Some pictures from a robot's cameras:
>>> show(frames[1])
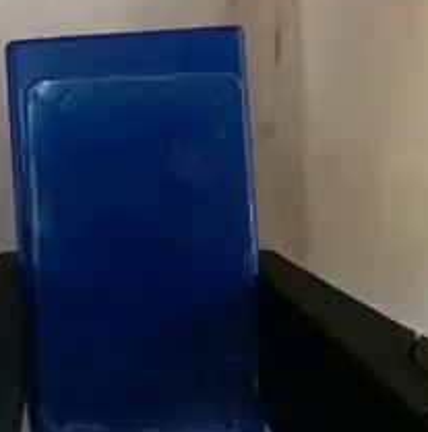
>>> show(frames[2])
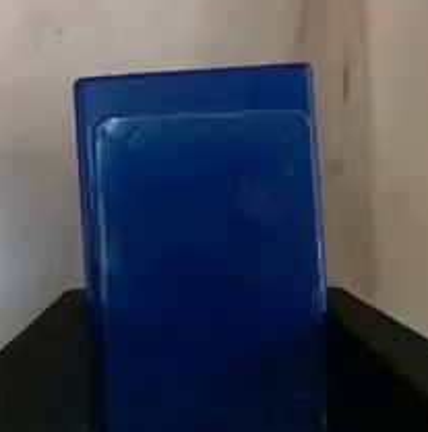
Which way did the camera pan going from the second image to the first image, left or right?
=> right
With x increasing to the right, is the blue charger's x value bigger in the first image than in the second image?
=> no
